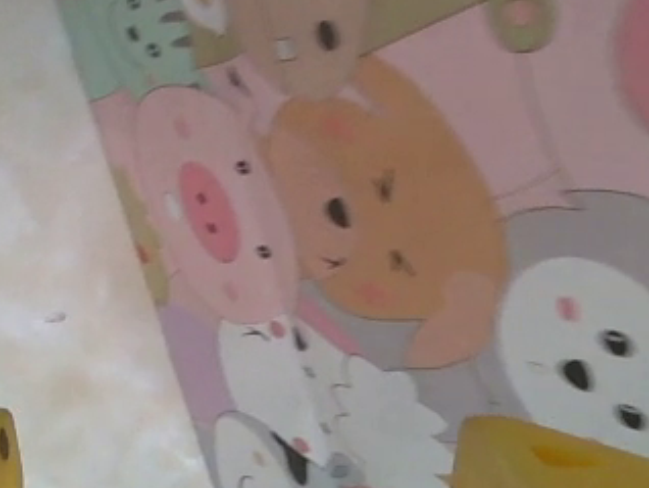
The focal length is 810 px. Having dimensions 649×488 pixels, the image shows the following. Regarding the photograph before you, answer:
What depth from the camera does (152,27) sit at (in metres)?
0.190

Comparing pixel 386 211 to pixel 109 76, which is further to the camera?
pixel 109 76

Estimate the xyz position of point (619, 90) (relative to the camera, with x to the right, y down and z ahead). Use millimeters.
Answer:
(45, -24, 127)

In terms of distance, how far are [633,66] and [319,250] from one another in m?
0.086

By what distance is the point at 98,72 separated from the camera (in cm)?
21.1

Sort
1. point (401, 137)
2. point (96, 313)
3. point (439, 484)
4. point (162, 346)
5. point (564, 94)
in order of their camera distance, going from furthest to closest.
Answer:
point (162, 346) → point (96, 313) → point (439, 484) → point (401, 137) → point (564, 94)

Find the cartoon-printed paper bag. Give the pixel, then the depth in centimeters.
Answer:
(470, 172), 15.1 centimeters

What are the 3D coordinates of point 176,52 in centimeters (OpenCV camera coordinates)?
(-3.6, -4.7, 19.0)

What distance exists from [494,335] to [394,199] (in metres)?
0.033

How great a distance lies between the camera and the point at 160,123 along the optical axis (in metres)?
0.206

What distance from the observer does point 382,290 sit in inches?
7.17

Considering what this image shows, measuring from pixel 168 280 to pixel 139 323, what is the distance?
1.8cm

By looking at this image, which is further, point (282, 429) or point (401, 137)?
point (282, 429)

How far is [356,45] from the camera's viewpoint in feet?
0.506

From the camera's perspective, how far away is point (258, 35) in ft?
0.555

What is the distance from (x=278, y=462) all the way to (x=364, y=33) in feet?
0.471

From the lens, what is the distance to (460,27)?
0.138 metres

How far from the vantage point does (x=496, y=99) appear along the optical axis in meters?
0.140
